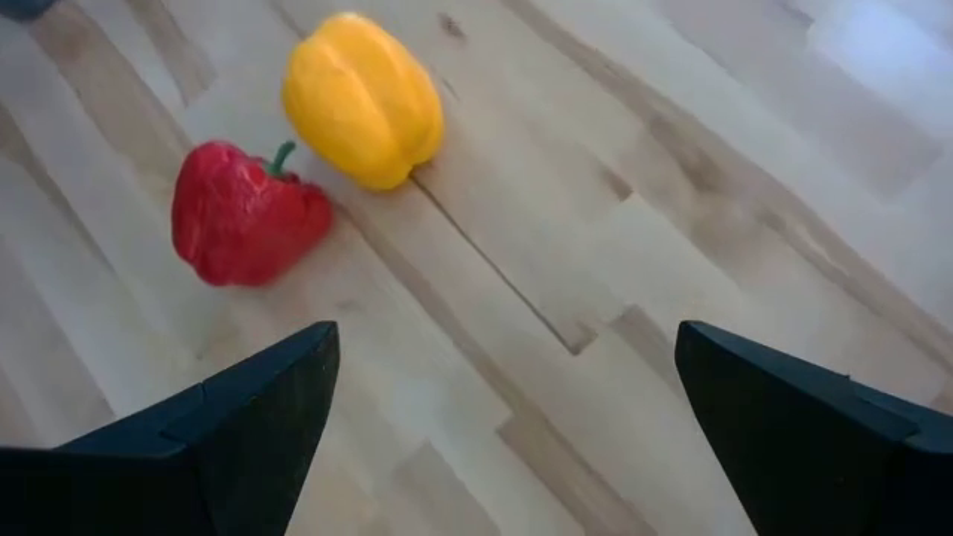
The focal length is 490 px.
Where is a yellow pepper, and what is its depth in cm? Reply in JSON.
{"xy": [359, 94], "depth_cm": 22.7}
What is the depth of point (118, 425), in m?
0.064
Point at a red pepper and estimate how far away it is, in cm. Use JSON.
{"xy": [249, 215], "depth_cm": 23.3}
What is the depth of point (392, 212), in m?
0.287
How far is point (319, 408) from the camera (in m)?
0.096
